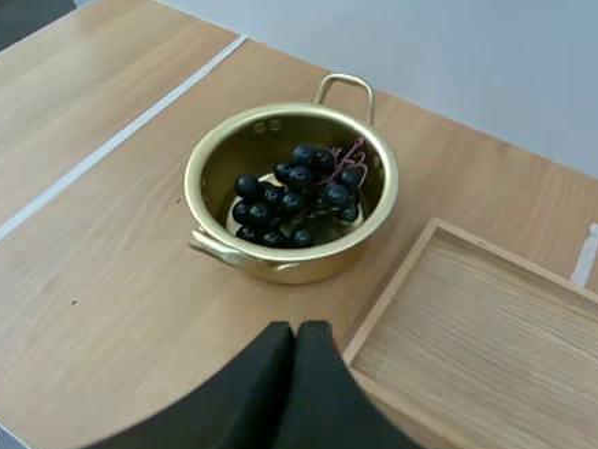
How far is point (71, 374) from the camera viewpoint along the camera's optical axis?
15.85 inches

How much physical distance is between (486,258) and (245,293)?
198 mm

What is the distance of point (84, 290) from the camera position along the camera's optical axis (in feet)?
1.459

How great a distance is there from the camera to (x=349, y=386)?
0.086 metres

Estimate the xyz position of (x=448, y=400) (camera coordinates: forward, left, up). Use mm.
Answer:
(365, -104, -123)

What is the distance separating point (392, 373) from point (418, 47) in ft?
1.030

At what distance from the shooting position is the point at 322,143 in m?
0.471

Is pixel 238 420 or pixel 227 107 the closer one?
pixel 238 420

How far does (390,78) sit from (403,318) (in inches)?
10.90

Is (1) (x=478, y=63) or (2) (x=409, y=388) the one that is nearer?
(2) (x=409, y=388)

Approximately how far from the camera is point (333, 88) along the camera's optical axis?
1.909 feet

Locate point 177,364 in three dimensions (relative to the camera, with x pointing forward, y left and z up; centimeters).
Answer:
(40.2, 8.8, -10.2)

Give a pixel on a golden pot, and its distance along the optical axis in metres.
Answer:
[289, 211], 0.419 metres

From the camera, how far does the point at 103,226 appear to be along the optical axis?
1.582 ft

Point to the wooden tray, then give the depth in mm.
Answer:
(560, 362), 375 mm

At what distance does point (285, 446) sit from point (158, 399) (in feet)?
1.151

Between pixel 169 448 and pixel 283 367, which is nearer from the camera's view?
pixel 169 448

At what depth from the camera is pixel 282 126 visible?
1.545 feet

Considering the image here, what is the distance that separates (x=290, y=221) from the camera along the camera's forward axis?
17.05 inches
